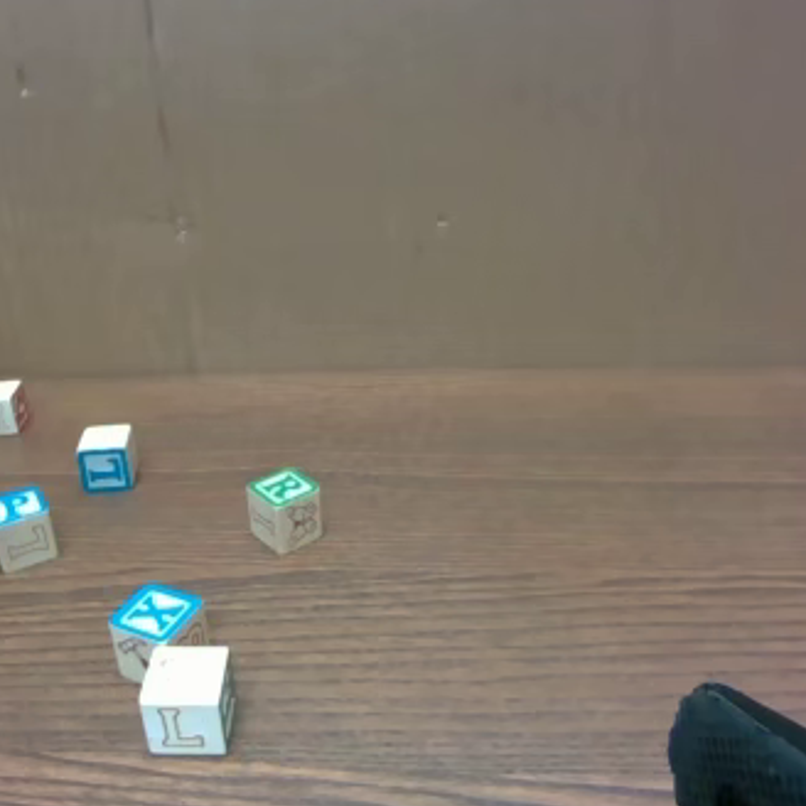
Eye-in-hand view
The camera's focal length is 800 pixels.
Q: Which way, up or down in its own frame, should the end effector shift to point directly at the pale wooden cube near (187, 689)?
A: down
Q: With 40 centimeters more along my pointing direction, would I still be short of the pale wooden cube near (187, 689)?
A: no
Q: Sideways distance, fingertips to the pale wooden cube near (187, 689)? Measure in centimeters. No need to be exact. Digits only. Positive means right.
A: -4
